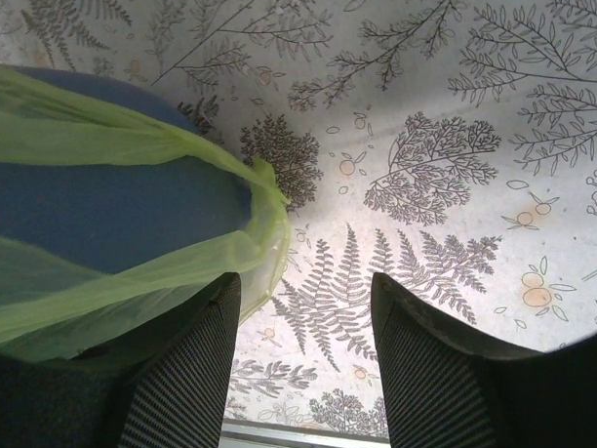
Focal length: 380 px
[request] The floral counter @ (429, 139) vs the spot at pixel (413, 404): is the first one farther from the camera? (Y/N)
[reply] Y
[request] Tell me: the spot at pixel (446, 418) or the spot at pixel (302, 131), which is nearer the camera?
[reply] the spot at pixel (446, 418)
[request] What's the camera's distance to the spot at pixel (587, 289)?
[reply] approx. 7.1 inches
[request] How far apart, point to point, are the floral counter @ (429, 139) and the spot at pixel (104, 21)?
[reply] approx. 9.4 inches
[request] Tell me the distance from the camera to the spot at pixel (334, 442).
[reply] approx. 11.5 inches
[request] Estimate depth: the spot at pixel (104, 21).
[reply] approx. 10.6 inches
